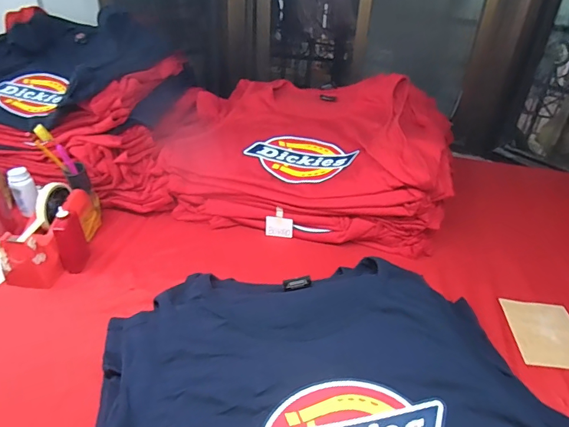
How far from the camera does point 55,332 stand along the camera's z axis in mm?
624

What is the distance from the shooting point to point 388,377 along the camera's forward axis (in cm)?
47.8

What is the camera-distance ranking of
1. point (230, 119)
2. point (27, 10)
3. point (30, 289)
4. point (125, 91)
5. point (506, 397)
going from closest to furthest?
point (506, 397), point (30, 289), point (125, 91), point (230, 119), point (27, 10)

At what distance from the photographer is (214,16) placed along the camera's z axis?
1351mm

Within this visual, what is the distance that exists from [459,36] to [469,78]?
132 mm

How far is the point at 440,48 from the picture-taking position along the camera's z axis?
130.6cm

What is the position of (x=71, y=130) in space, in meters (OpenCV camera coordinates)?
(-0.426, -0.167, 0.800)

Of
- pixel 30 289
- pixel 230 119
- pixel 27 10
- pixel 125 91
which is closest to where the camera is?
pixel 30 289

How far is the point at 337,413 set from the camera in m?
0.46

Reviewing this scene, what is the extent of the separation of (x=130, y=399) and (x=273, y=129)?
1.987ft

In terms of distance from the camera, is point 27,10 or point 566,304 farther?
point 27,10

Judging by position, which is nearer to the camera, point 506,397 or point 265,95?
point 506,397

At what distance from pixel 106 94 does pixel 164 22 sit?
634 millimetres

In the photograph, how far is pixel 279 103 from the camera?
3.072ft

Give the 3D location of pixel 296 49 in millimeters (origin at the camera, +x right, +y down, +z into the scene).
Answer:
(46, -644, 1574)

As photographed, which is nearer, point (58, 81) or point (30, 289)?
point (30, 289)

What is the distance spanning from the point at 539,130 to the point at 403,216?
100.2 centimetres

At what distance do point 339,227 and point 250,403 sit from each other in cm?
39.8

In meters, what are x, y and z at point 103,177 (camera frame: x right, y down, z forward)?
(-0.369, -0.074, 0.815)

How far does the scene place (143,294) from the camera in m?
0.68

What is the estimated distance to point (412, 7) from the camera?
1.31 metres

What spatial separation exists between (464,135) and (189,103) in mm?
921

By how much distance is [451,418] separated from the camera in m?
0.44
